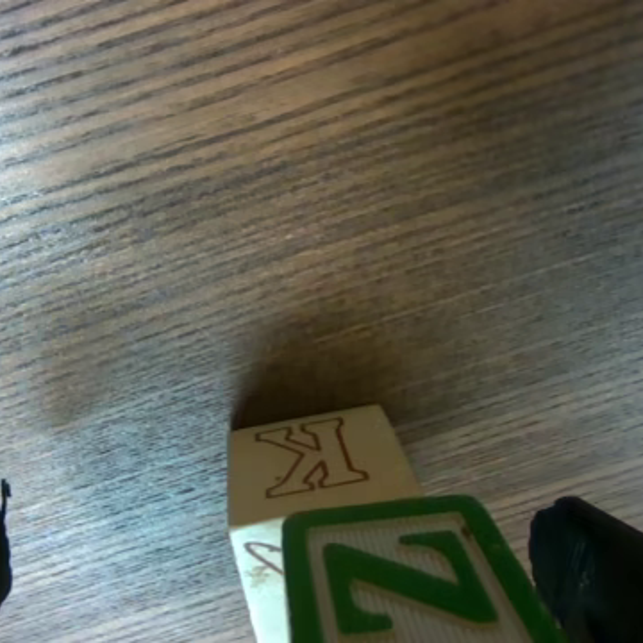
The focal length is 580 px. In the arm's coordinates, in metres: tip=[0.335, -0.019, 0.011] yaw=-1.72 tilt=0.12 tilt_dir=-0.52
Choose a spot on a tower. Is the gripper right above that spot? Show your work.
Tower: pixel (324, 492)
Where the gripper would land: (275, 528)
Offset right in the image: about 0.008 m
Offset up in the image: about 0.007 m
Image right, in the arm's axes = (cos(yaw), sin(yaw)) = (cos(-1.72), sin(-1.72)) = (-0.149, -0.989)
Image up, in the arm's axes = (-sin(yaw), cos(yaw)) = (0.989, -0.149)
Move = offset right * image right + offset up * image up = 0.008 * (-0.149, -0.989) + 0.007 * (0.989, -0.149) = (0.006, -0.009) m
Goal = tip + move = (0.335, -0.019) + (0.006, -0.009) = (0.341, -0.028) m
Distance to move = sqrt(0.006^2 + (-0.009)^2) = 0.011 m
Lined up (within 0.02 m)? 0.011 < 0.02, so yes
